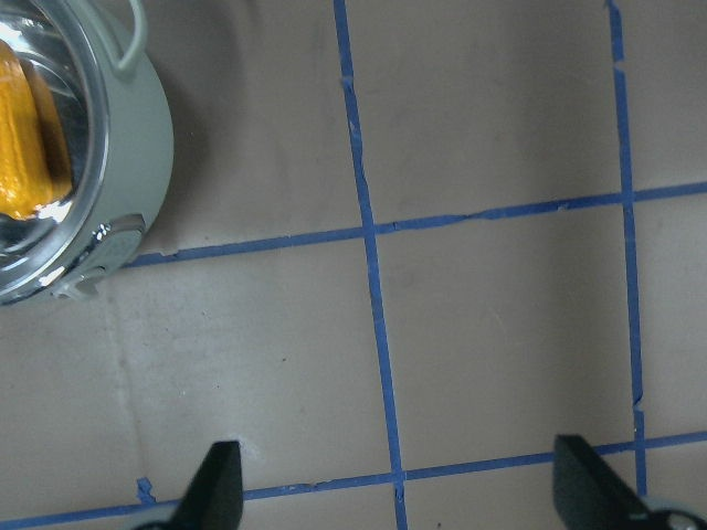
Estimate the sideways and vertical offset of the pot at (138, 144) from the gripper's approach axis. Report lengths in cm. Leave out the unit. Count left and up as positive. (+16.7, +12.5)
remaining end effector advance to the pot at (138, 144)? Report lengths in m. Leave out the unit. 0.215
